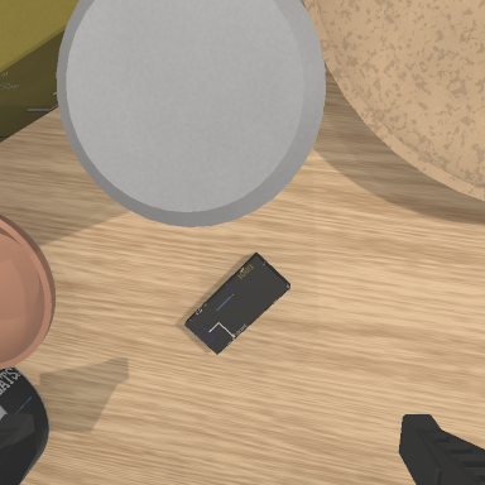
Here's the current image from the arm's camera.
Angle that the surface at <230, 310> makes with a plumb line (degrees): 90 degrees
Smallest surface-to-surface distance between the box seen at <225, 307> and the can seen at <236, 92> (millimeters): 43 millimetres
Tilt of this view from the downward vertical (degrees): 17 degrees
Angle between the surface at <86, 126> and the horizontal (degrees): 0 degrees
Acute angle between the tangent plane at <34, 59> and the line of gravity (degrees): 0 degrees
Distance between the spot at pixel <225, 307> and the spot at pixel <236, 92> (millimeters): 160 millimetres
